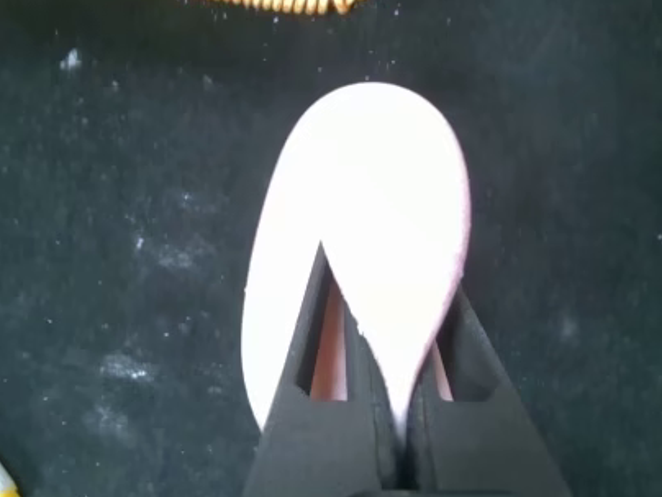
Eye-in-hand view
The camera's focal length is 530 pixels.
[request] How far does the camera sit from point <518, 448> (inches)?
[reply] Approx. 2.9 inches.
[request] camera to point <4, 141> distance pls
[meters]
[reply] Approx. 0.153 meters.
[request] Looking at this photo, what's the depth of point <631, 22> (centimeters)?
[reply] Approx. 14.6 centimeters.
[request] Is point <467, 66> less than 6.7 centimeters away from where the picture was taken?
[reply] No.
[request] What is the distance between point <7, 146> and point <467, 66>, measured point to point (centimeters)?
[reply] Approx. 13.3 centimeters.
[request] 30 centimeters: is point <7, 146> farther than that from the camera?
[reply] No.
